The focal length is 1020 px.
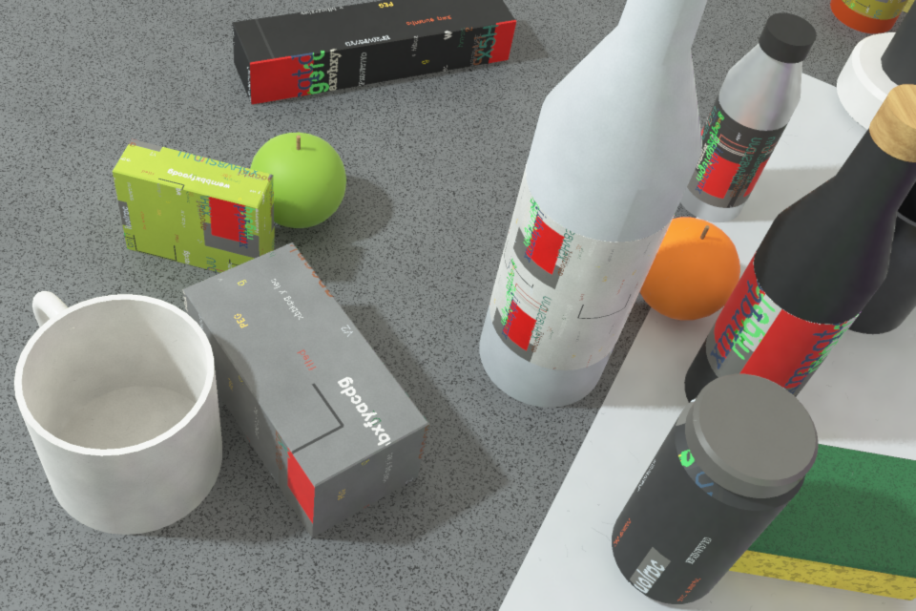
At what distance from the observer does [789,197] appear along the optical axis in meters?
0.726

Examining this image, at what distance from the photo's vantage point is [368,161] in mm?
694

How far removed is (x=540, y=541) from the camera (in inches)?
21.38

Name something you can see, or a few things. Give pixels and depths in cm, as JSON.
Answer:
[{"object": "bottle", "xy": [817, 263], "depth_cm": 48.5}]

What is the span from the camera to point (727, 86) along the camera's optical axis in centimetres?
63.1

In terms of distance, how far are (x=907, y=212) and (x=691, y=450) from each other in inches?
12.35

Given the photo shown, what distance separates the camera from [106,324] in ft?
1.683

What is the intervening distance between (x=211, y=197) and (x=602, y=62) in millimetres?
243

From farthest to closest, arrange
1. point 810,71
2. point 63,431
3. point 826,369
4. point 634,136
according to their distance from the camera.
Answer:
1. point 810,71
2. point 826,369
3. point 63,431
4. point 634,136

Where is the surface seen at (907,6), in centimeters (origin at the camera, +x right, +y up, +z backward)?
(105.2, 70.0, -239.4)

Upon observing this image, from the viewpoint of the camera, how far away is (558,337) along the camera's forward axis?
1.772 feet

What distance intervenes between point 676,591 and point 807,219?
19.4 cm

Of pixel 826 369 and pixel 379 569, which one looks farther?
pixel 826 369

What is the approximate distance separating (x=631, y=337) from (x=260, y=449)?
0.781 ft

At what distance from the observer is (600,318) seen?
52.8 cm

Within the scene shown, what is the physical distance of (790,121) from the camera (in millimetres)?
775

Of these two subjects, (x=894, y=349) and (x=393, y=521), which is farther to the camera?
(x=894, y=349)

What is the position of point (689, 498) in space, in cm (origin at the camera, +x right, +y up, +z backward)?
(10.2, -8.5, -45.1)
